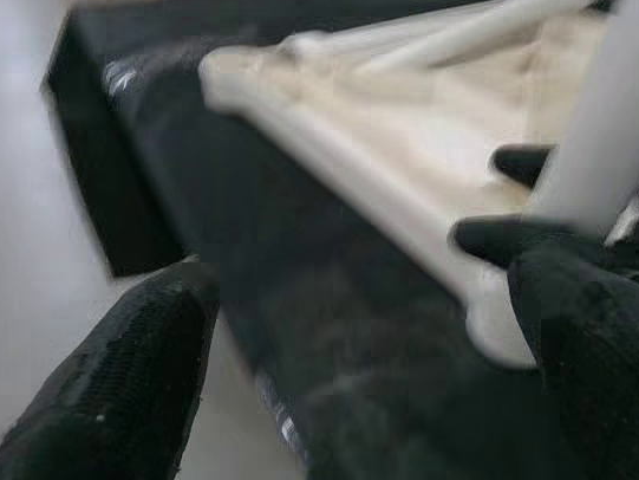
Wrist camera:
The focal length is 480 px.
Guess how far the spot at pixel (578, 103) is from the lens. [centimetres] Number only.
19.9
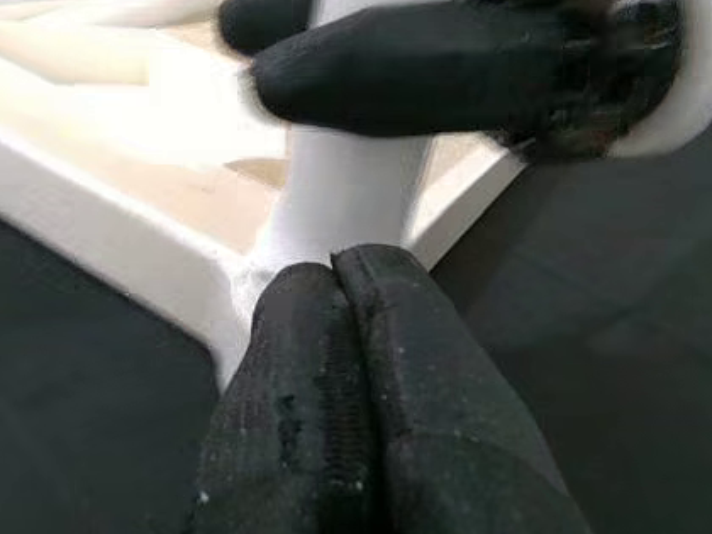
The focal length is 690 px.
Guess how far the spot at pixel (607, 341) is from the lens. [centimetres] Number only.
30.0
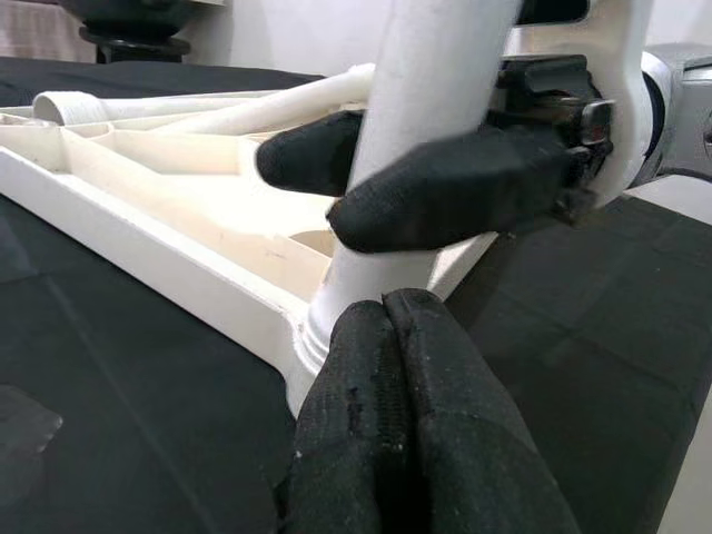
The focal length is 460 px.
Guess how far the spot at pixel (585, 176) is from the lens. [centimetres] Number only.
14.8
